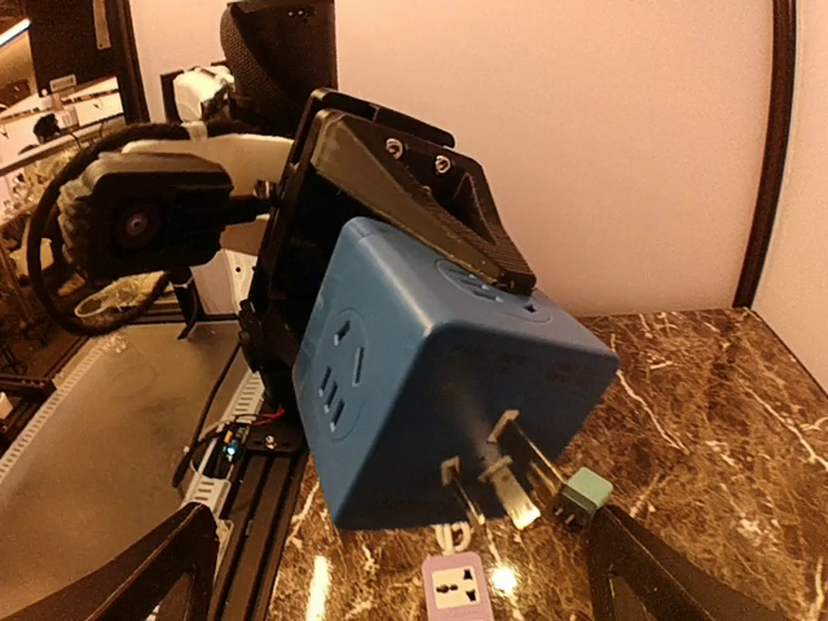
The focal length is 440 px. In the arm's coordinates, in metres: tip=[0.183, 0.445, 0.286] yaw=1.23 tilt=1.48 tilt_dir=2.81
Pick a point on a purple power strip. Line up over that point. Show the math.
Purple power strip: pixel (453, 578)
Spot straight below the gripper: (403, 536)
Offset right in the picture ~ 0.017 m
Offset up in the picture ~ 0.102 m, ignoring height (the point only appears below the landing spot because of the viewpoint)
Picture right, in the arm's axes = (cos(yaw), sin(yaw)) = (cos(1.23), sin(1.23)) = (0.334, 0.942)
Picture up, in the arm's axes = (-sin(yaw), cos(yaw)) = (-0.942, 0.334)
Move = offset right * picture right + offset up * picture up = 0.017 * (0.334, 0.942) + 0.102 * (-0.942, 0.334) = (-0.090, 0.050) m
Goal = tip + move = (0.183, 0.445) + (-0.090, 0.050) = (0.093, 0.495) m
Length of the move = sqrt((-0.090)**2 + 0.050**2) = 0.103 m
Already lined up (within 0.02 m)? 0.103 >= 0.02, so no
